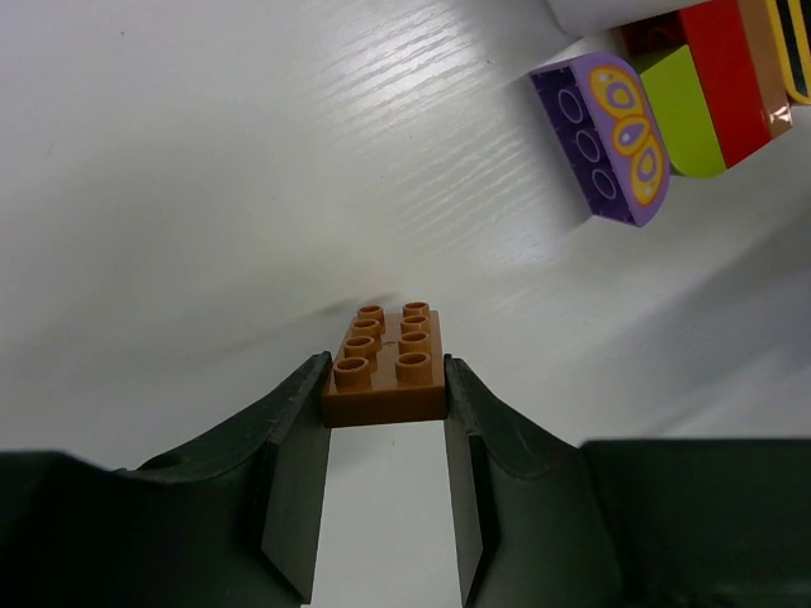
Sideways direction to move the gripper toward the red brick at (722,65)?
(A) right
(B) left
(A)
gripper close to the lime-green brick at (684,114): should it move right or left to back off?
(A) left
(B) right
(A)
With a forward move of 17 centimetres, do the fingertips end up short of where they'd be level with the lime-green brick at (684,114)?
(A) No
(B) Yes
(A)
